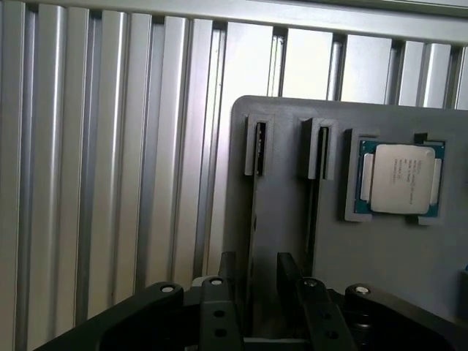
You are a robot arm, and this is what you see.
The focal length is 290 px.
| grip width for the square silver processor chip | 1.5 inches |
